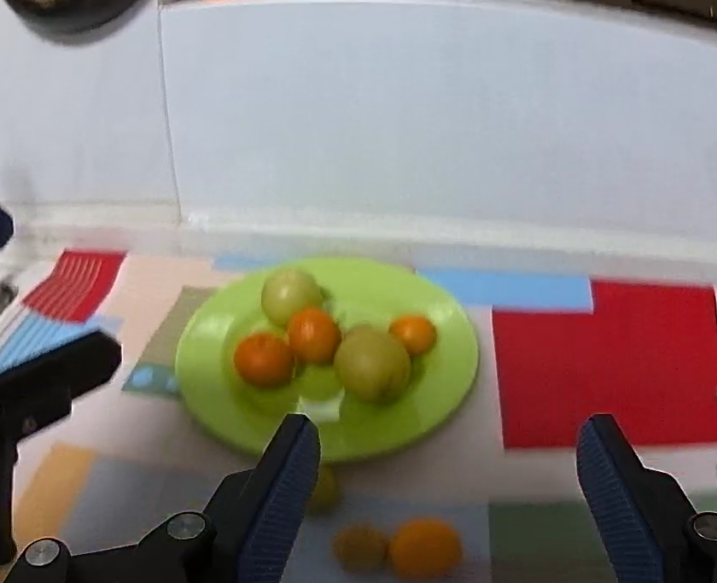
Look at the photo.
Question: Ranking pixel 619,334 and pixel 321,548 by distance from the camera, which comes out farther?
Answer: pixel 619,334

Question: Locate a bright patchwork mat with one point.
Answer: 620,369

